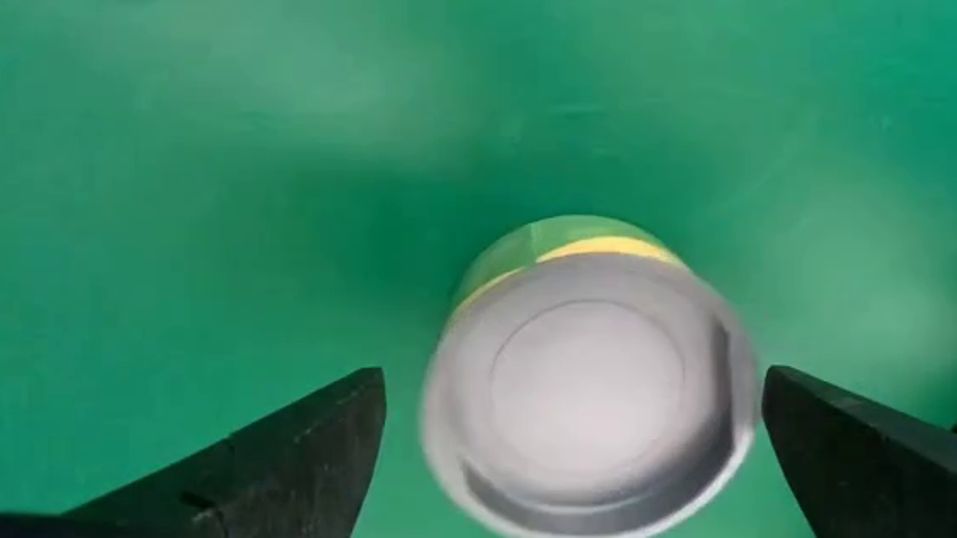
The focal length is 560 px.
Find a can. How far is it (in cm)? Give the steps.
Position in the image: (590, 407)
Opposite edges: (445, 334), (748, 448)
Apparent size = sqrt((748 - 445)**2 + (448 - 334)**2) = 324 px
Actual size ~ 6.5 cm
Distance from the camera = focal length * actual size / apparent size = 560 * 6.5 / 324 = 11.2 cm
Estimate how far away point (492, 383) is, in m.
0.110
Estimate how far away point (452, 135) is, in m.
0.120
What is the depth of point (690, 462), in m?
0.115
